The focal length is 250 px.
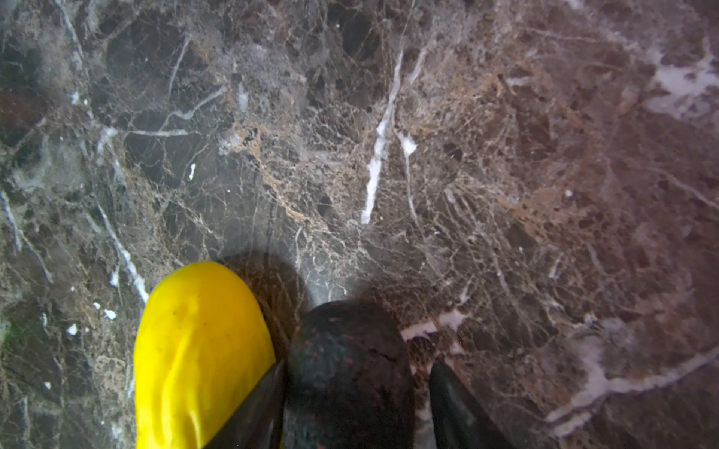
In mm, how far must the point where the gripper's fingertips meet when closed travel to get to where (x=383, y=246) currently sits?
51

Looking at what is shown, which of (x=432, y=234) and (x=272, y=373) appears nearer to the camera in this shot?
(x=272, y=373)

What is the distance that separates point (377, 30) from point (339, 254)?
0.109 m

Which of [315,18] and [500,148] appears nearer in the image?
[500,148]

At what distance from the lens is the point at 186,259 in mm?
141

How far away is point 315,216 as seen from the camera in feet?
0.421

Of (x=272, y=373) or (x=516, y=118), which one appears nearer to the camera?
(x=272, y=373)

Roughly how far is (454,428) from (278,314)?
9.0 cm

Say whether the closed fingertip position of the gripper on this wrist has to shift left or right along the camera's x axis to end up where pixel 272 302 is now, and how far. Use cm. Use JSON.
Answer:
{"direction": "left", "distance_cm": 4.3}

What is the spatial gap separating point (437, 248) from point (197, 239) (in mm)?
128

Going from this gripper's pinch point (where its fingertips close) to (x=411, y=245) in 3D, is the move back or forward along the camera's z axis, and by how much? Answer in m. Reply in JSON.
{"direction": "forward", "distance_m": 0.023}

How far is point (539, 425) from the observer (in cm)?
10.2

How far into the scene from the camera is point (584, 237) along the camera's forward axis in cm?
10.4

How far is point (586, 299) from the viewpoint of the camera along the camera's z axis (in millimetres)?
102

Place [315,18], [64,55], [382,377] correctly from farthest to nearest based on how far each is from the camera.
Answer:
[64,55]
[315,18]
[382,377]

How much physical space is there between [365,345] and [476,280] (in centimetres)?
5.8

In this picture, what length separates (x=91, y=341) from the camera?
0.152 metres

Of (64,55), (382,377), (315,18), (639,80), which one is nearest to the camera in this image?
(382,377)

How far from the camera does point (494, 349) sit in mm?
107

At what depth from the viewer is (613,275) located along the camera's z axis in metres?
0.101

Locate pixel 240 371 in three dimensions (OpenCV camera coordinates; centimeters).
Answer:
(-4.5, 5.2, 9.7)

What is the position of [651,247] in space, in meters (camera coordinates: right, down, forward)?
(0.116, 0.007, 0.099)

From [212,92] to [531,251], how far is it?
183 mm

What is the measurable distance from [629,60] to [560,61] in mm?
25

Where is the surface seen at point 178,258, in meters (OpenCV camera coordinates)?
(-0.101, 0.016, 0.143)

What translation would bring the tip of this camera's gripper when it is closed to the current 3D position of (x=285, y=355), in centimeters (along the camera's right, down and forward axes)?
(-3.5, 0.9, 3.2)

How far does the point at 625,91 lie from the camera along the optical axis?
0.345 ft
